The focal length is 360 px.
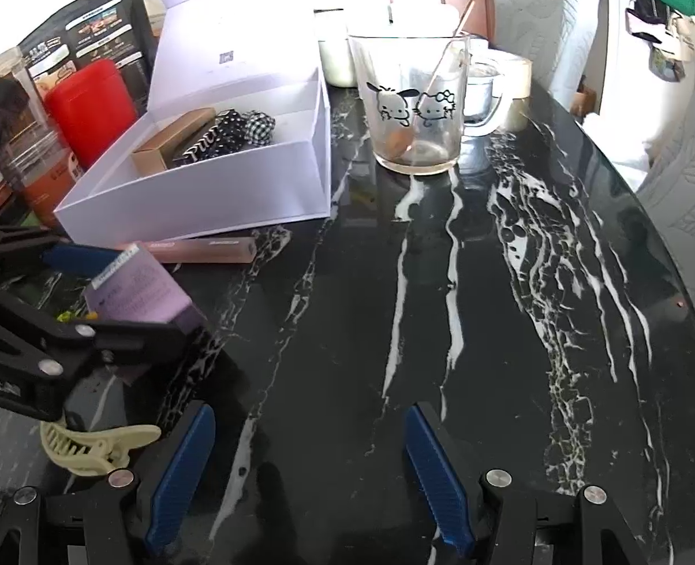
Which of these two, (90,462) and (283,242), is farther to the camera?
(283,242)

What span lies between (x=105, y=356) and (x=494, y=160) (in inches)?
11.93

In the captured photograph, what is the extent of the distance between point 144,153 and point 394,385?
1.039 feet

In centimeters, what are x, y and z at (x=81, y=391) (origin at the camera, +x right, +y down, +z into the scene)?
(-15.9, 6.4, 16.3)

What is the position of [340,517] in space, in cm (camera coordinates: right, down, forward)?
(0.0, 8.9, 11.5)

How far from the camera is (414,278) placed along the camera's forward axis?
19.3 cm

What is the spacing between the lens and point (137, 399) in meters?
0.158

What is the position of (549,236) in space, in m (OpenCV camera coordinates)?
(0.133, -0.032, 0.206)

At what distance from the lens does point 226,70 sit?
0.354 meters

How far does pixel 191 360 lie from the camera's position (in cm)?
17.2

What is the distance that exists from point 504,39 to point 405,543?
3.074 ft

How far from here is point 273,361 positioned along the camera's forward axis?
0.167 m

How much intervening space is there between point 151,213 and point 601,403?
0.299m

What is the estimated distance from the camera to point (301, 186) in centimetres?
22.3

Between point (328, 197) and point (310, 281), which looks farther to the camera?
point (328, 197)

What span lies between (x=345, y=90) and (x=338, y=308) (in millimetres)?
375

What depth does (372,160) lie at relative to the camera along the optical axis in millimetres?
289

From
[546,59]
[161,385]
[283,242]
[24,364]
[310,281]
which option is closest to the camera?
[24,364]

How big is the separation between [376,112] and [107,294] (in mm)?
210

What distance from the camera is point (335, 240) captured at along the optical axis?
0.731ft

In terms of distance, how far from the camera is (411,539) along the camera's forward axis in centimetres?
10.6

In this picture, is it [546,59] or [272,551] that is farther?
[546,59]

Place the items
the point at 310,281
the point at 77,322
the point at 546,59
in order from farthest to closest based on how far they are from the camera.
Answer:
the point at 546,59
the point at 310,281
the point at 77,322
